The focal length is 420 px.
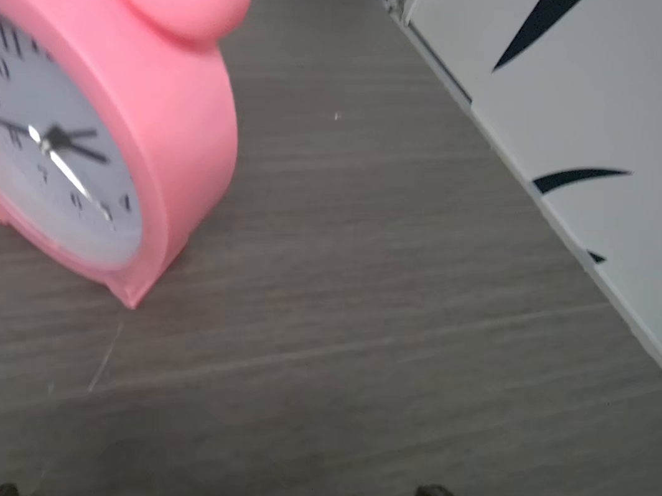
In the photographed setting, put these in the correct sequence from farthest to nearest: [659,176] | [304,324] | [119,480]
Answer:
1. [659,176]
2. [304,324]
3. [119,480]

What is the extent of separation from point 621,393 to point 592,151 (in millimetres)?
166

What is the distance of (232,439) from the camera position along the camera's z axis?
0.448ft

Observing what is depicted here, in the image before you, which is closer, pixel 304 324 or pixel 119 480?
pixel 119 480

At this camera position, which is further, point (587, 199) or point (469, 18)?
point (469, 18)

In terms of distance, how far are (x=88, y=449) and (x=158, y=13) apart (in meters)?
0.120

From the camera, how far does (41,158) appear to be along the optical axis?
0.123m

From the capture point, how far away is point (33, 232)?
0.442ft

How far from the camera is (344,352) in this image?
173 mm

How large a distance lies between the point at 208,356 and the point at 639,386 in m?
0.194

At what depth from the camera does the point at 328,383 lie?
162mm

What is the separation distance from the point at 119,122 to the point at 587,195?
0.322m

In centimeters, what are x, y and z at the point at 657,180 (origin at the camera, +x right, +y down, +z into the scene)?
(18.2, -3.5, 29.8)

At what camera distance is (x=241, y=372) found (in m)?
0.151

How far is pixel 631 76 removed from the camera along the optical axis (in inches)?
12.07

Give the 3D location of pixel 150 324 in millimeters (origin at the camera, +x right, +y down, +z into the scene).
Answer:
(-69, 28, 148)

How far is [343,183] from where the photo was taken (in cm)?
24.0

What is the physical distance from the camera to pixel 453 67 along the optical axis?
1.355 feet

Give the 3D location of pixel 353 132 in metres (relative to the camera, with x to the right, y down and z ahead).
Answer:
(0.011, -0.067, 0.277)

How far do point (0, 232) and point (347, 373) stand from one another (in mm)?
152

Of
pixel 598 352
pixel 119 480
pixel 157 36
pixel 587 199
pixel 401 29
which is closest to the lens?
pixel 157 36

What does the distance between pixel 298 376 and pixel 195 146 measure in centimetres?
9.3

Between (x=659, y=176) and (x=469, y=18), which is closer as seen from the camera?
(x=659, y=176)
